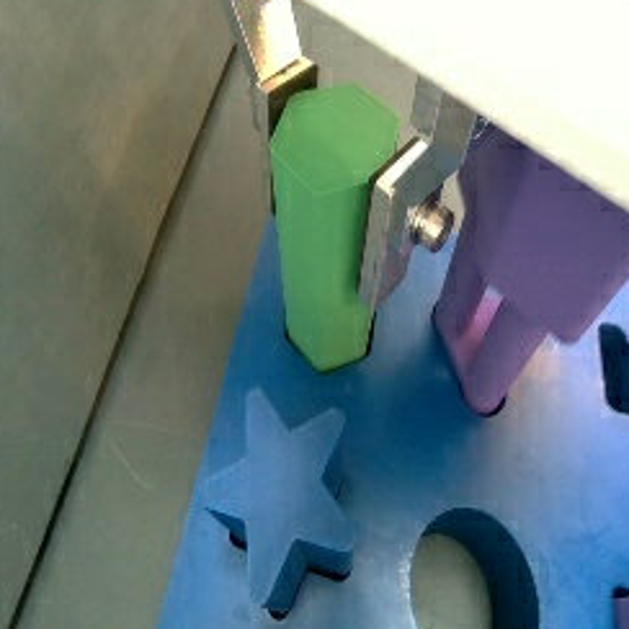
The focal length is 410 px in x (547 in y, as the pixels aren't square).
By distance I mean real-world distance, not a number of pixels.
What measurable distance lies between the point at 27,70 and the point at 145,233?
9.2 centimetres

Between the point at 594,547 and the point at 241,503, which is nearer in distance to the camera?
the point at 241,503

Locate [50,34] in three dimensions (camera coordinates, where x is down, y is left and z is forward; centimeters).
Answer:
(-12.7, 16.0, 23.9)

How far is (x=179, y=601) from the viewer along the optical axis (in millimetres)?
145

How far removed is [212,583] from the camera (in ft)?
0.481

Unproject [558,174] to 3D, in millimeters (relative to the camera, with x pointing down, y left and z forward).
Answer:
(-22, -51, 86)

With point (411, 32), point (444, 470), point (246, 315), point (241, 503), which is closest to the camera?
point (411, 32)

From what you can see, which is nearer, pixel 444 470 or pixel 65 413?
pixel 444 470

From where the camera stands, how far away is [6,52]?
0.221m

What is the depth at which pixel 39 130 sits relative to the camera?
0.227m

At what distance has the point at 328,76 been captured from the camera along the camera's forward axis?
333 mm

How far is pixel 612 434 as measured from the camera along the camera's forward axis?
0.161 meters

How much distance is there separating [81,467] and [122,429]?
0.026 meters

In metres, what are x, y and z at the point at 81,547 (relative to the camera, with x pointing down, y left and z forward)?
(0.090, 0.120, 0.202)

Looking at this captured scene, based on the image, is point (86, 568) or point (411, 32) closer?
point (411, 32)

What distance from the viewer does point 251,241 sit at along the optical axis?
10.71 inches

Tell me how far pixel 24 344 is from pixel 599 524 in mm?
266

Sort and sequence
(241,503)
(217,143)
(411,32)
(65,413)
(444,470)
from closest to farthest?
1. (411,32)
2. (241,503)
3. (444,470)
4. (65,413)
5. (217,143)

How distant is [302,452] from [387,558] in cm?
5.9

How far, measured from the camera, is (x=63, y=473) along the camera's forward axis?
0.209 m

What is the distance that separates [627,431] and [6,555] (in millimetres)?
277

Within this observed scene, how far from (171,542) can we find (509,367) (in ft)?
0.553

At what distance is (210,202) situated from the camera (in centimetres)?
28.7
